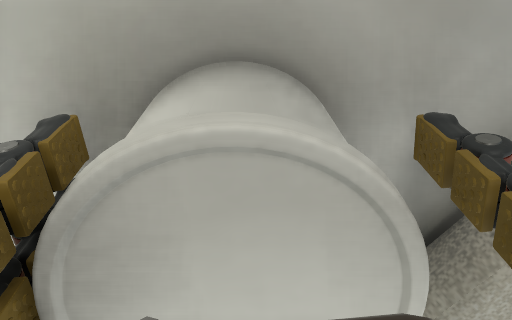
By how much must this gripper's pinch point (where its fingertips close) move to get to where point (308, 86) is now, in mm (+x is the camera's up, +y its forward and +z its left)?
(29, 16, -23)

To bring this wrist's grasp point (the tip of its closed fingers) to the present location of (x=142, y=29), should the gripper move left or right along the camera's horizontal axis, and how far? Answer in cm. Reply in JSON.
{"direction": "left", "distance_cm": 4.3}

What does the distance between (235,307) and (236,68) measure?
8.7cm

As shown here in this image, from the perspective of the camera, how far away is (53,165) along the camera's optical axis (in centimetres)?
14.3

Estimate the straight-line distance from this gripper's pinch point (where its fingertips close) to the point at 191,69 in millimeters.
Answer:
44

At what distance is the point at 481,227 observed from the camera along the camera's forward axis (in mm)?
128

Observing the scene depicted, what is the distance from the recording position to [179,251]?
0.111 meters

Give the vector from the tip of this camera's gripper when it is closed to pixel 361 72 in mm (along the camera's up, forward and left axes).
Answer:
(34, 14, -45)

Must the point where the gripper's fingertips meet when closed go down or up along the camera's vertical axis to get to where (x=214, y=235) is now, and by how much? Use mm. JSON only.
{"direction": "down", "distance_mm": 20}

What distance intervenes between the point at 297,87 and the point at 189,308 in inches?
3.44

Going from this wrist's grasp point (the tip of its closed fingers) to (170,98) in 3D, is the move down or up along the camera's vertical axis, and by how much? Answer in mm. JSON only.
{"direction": "up", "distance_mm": 18}

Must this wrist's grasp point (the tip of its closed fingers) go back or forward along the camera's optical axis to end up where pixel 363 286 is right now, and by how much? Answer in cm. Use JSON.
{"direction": "back", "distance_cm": 5.1}

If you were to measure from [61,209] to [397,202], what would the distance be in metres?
0.079

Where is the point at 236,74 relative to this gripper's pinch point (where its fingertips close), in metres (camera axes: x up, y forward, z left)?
(0.028, -0.013, 0.006)

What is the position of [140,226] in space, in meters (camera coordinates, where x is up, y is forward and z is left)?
(-0.016, 0.108, 0.028)

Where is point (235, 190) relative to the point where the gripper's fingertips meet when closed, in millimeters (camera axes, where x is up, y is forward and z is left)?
(-9, -65, 4)

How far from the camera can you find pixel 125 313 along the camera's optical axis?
0.393 ft

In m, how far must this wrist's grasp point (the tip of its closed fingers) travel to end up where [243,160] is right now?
0.068

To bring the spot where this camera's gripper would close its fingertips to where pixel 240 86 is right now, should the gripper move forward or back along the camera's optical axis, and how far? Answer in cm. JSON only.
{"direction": "back", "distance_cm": 2.8}

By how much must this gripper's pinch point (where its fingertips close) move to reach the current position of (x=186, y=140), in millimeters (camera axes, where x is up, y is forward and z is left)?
(2, -73, 14)
